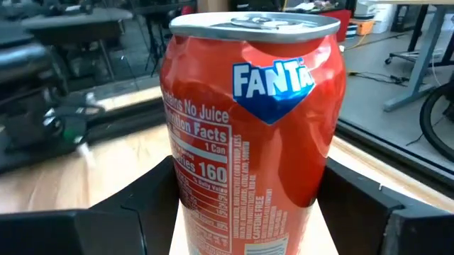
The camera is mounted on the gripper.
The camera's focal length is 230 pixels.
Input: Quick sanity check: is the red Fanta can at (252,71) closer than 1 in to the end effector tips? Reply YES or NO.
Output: NO
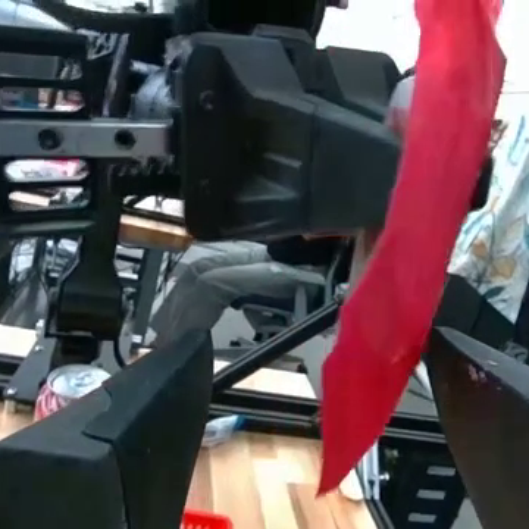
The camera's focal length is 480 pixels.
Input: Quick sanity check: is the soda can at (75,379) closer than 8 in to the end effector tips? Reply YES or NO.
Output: NO
